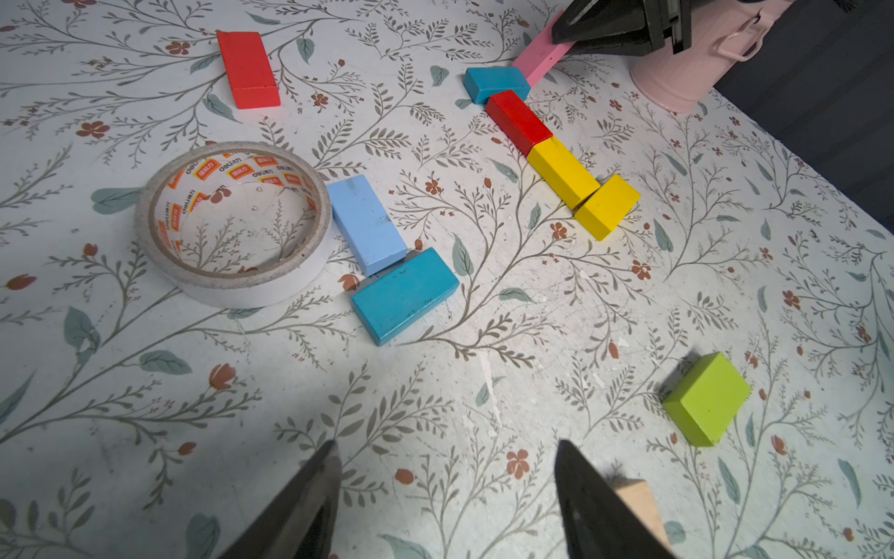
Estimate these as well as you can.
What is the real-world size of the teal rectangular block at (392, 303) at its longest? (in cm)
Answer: 6.0 centimetres
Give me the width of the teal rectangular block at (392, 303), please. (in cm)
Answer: 3.1 centimetres
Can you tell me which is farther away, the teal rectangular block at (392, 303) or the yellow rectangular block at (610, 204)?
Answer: The yellow rectangular block
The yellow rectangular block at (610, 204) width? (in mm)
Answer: 30 millimetres
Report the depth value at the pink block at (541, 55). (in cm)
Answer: 29.5 centimetres
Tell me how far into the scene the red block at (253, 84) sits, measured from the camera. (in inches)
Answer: 8.7 inches
